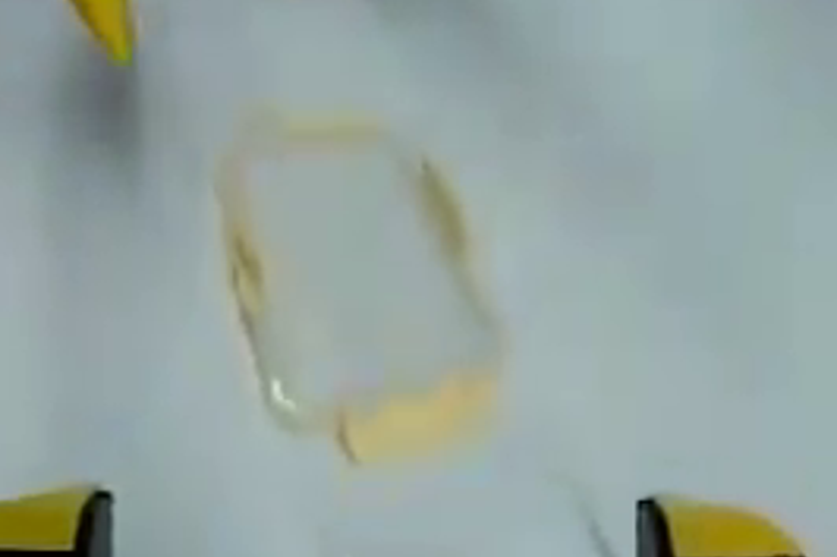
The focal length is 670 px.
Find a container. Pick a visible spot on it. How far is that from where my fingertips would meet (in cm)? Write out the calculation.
Where the fingertips would meet: pixel (416, 480), depth: about 12.8 cm
Container: pixel (350, 287), depth: about 30.7 cm
Forward = object depth - fingertip depth = 30.7 - 12.8 = 17.9 cm
Right of the fingertips: about -1.6 cm
Down from the fingertips: about -1.9 cm
Distance = sqrt(forward^2 + right^2 + down^2) = sqrt(17.9^2 + (-1.6)^2 + (-1.9)^2) = 18.1 cm
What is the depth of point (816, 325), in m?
0.310
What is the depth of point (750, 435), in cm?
26.1
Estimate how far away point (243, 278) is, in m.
0.306
